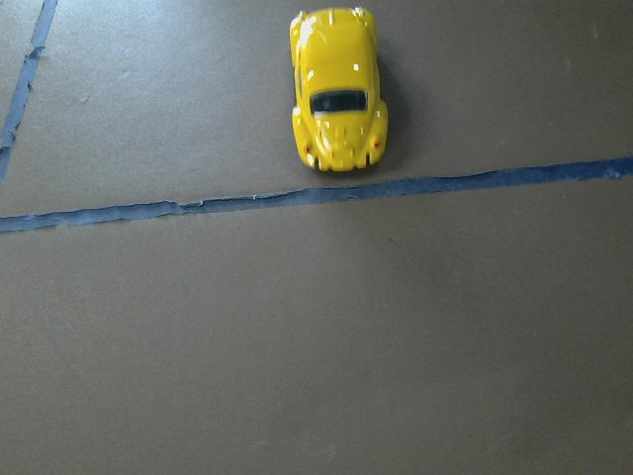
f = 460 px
Q: How far does the camera sit from the spot at pixel (567, 375), in inches?
A: 7.0
Q: Camera-wise, the spot at pixel (541, 128) or the spot at pixel (184, 22), which is closer?
A: spot at pixel (541, 128)
Q: Need to know the nearer one: the spot at pixel (364, 210) or the spot at pixel (410, 351).
A: spot at pixel (410, 351)
Q: From this vantage point, how far off is the spot at pixel (131, 32), in inches?
A: 11.6
Q: Give the depth of the spot at pixel (109, 360) relative to the camera. [inches]
A: 7.7
Q: what's the real distance the spot at pixel (109, 360) to the spot at pixel (410, 351)
[inches]
A: 5.0
